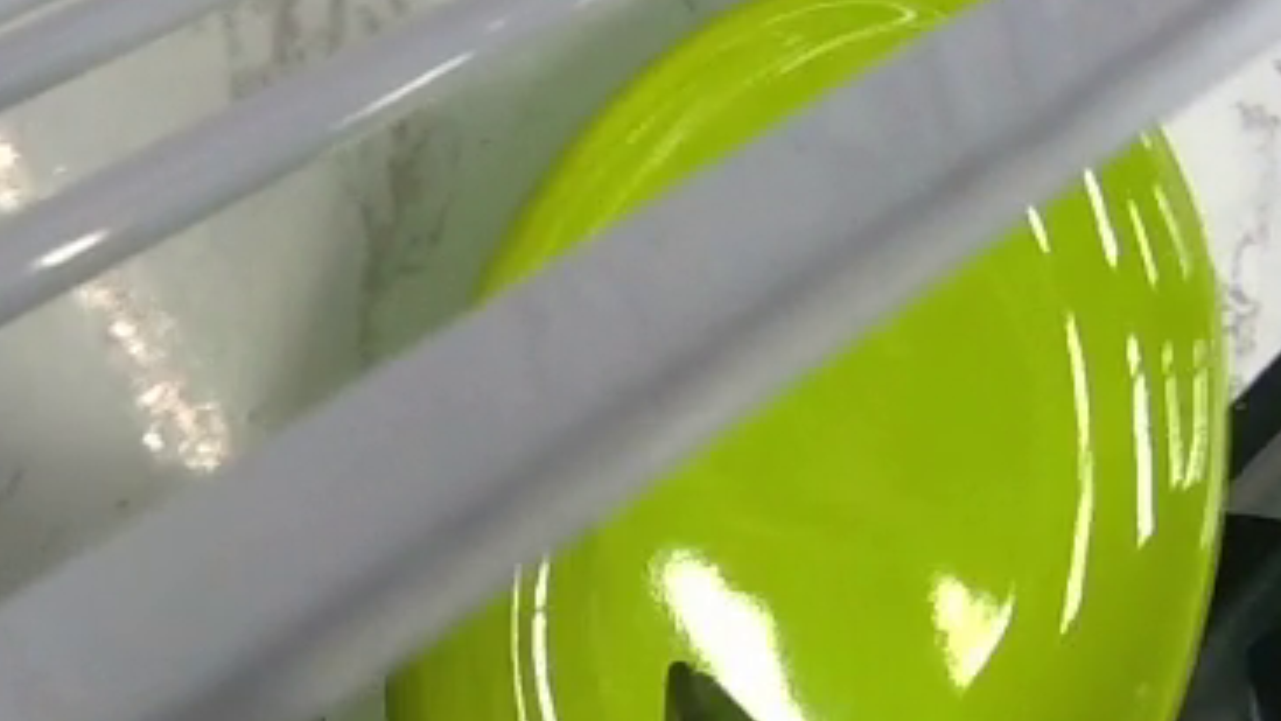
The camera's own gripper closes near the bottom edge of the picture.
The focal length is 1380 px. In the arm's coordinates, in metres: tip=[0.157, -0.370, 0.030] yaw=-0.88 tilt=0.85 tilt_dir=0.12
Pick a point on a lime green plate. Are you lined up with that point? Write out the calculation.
Lime green plate: pixel (943, 561)
Spot straight below the gripper: (465, 698)
Error right in the picture: about 0.085 m
Error up in the picture: about 0.004 m
Picture right, in the arm's axes = (cos(yaw), sin(yaw)) = (cos(-0.88), sin(-0.88)) = (0.637, -0.771)
Picture up, in the arm's axes = (-sin(yaw), cos(yaw)) = (0.771, 0.637)
Move = error right * picture right + error up * picture up = 0.085 * (0.637, -0.771) + 0.004 * (0.771, 0.637) = (0.057, -0.063) m
Goal = tip + move = (0.157, -0.370) + (0.057, -0.063) = (0.214, -0.433) m
Length of the move = sqrt(0.057^2 + (-0.063)^2) = 0.085 m
Lined up (within 0.02 m)? 0.085 >= 0.02, so no
